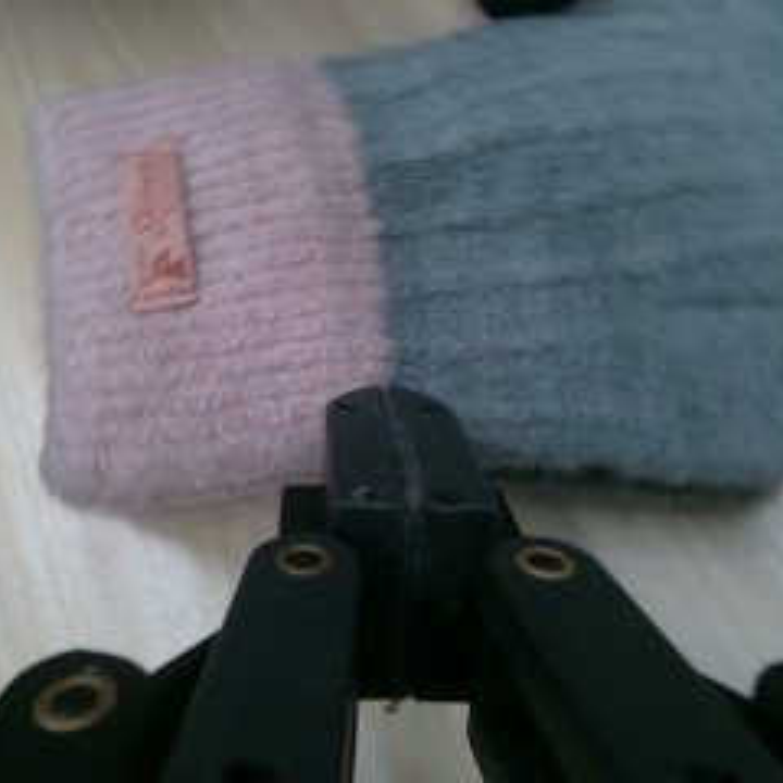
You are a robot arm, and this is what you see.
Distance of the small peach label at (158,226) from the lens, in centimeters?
12.5
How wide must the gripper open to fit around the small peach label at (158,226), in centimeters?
1.1
